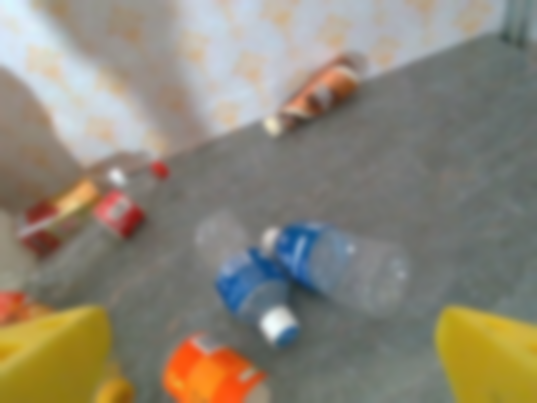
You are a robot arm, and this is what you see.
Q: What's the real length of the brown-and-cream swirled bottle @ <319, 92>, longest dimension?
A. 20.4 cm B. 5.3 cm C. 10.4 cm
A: A
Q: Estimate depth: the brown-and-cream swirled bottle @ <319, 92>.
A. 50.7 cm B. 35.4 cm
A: A
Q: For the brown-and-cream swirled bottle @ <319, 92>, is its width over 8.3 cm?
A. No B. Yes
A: A
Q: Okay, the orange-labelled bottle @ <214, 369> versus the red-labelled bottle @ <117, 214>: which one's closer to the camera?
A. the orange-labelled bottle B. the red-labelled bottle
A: A
